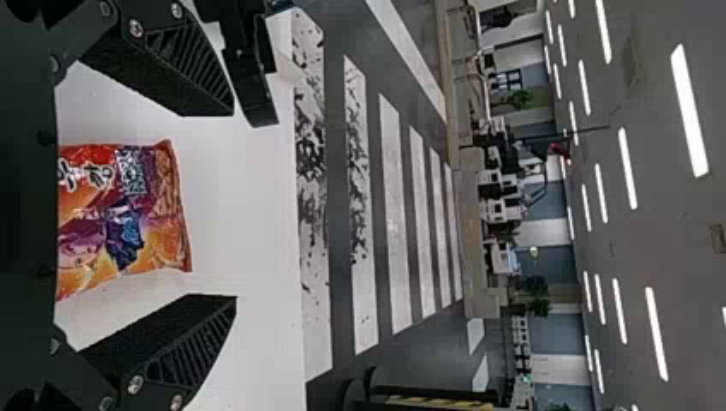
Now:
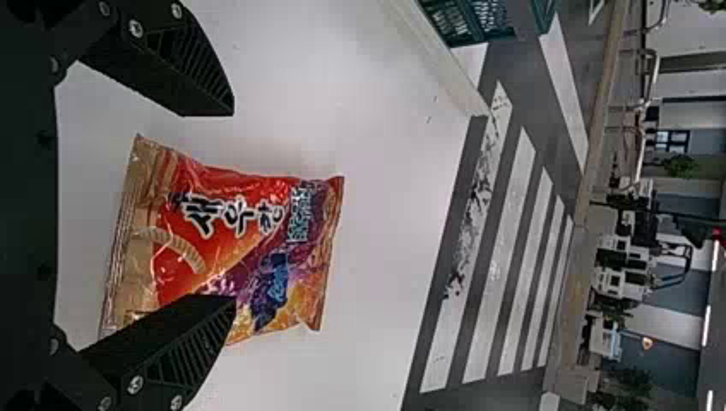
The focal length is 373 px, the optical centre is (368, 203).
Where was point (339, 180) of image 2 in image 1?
[167, 144]
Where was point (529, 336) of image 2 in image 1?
[441, 276]
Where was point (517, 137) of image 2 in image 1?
[378, 103]
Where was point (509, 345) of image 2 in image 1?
[425, 289]
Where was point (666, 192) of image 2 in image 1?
[518, 124]
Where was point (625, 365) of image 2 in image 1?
[526, 276]
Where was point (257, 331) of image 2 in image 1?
[121, 271]
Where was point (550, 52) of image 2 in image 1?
[387, 24]
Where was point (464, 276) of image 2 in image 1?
[366, 239]
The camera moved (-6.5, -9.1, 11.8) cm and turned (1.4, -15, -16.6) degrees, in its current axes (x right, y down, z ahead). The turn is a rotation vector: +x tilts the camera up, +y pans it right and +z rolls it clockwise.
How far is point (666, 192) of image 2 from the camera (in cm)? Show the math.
In image 1: (518, 124)
Lens distortion: small
With the camera's turn undone = (518, 124) rotated by (-1.4, 15, 16.6) degrees = (665, 190)
Shift in y = 190 - 192 = -2 px, too small to triangulate
Estimated depth ≈ 1190.0 cm
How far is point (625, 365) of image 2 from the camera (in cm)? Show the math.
In image 1: (526, 276)
Lens distortion: small
With the camera's turn undone = (526, 276) rotated by (-1.4, 15, 16.6) degrees = (623, 362)
Shift in y = 362 - 365 = -3 px, too small to triangulate
Estimated depth ≈ 1122.1 cm
